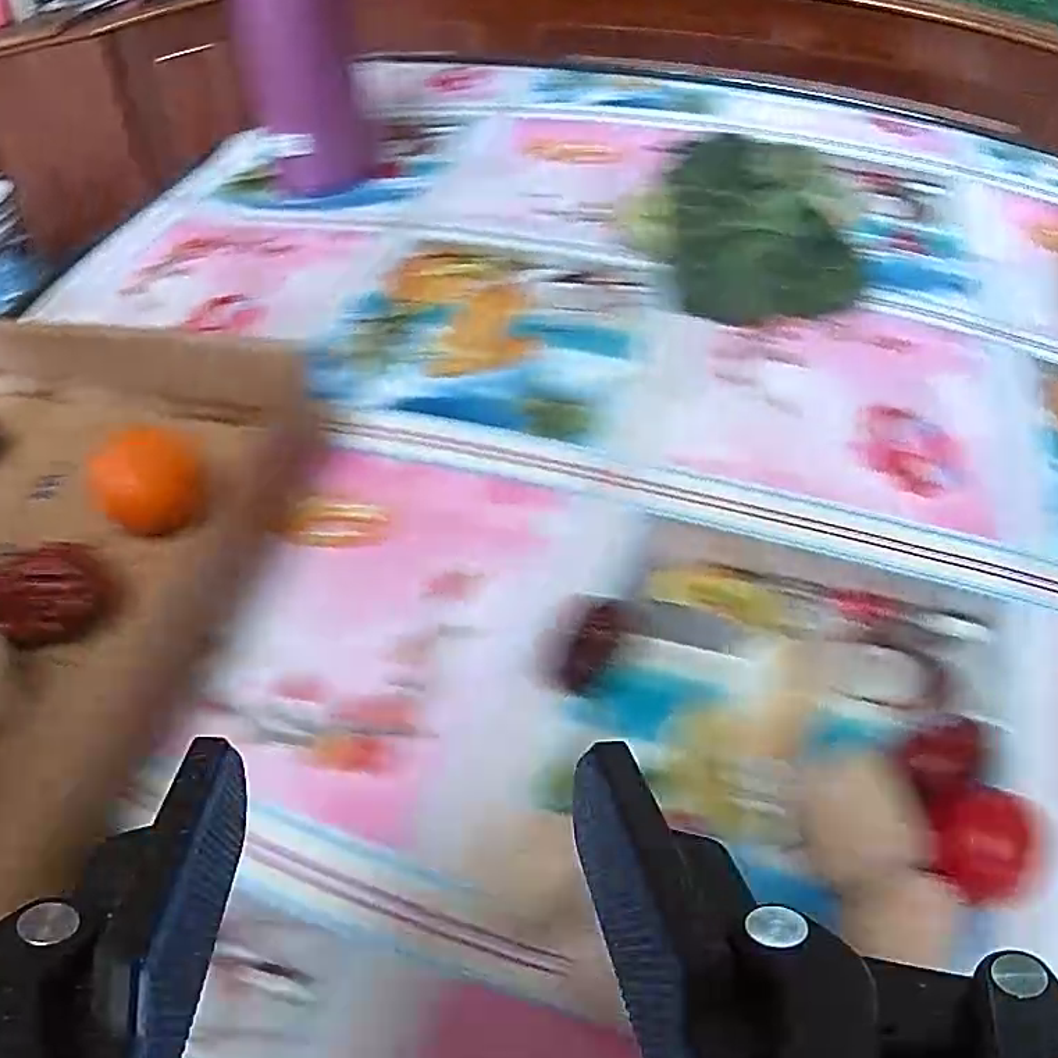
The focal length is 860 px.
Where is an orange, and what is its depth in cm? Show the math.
Position in the image: (142, 477)
Endpoints: (128, 428), (164, 535)
Span in pixels = √((164 - 128)² + (535 - 428)²) = 113 px
Real span ≈ 3.7 cm
Distance = focal length × real span / span in pixels = 860 × 3.7 / 113 = 28.2 cm
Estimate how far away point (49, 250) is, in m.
1.636
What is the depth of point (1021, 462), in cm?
25.0
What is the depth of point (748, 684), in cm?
21.3
